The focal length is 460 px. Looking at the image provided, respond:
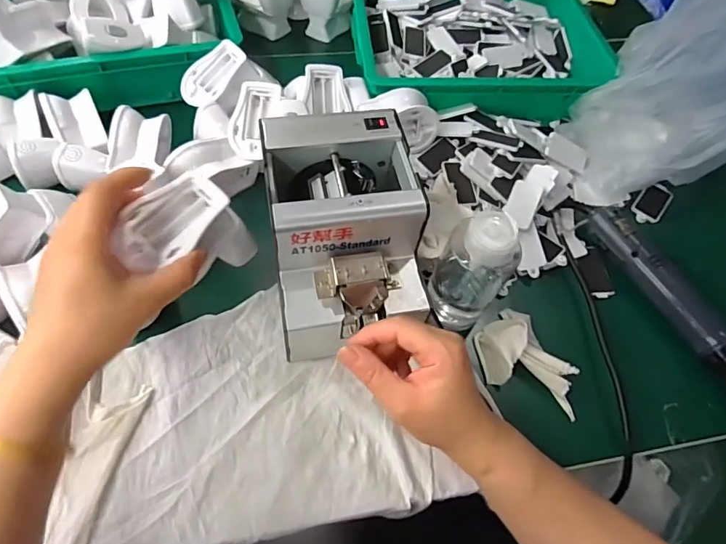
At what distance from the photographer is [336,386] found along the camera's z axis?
1.421 ft

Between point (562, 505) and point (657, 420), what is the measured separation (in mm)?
172

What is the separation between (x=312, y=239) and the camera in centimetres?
36.7

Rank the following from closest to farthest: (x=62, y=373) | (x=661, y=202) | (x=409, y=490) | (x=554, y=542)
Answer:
(x=62, y=373)
(x=554, y=542)
(x=409, y=490)
(x=661, y=202)

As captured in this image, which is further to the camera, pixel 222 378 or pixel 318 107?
pixel 318 107

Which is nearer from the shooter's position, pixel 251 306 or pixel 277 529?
pixel 277 529

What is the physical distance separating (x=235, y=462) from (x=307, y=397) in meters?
0.078

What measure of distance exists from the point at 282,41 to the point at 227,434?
1.881ft

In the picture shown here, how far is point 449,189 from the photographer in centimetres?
51.6

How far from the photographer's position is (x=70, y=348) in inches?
10.91

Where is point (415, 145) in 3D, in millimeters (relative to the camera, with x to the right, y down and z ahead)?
(62, -153, 546)

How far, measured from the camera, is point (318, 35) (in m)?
0.680

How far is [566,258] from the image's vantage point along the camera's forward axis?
504mm

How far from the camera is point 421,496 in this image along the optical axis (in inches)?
15.70

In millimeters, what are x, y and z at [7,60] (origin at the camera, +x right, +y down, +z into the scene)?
(-405, -241, 496)

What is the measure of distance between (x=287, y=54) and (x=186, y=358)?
501mm

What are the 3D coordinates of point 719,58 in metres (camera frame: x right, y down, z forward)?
(0.358, -0.216, 0.460)

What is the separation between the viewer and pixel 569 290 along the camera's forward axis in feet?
1.634

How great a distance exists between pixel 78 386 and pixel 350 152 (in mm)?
281

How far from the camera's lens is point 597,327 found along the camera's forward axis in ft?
1.551

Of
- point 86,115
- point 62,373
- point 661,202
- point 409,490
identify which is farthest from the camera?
point 661,202

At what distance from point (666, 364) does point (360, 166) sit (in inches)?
14.12
